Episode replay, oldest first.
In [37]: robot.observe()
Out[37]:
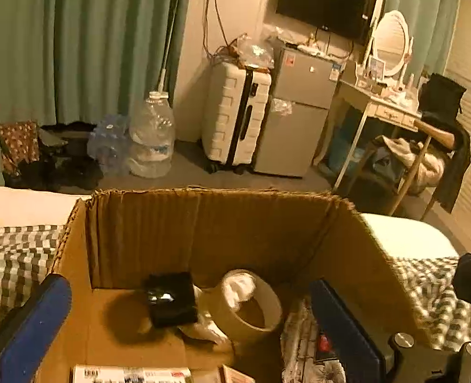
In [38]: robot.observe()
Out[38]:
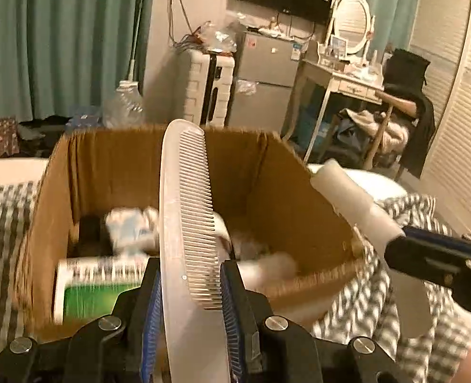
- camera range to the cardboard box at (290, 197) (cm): 35
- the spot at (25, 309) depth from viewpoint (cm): 13
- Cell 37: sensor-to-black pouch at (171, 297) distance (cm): 28
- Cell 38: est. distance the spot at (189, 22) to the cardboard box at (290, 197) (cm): 180
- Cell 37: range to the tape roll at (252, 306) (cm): 33
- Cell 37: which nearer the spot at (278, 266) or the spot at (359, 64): spot at (278, 266)
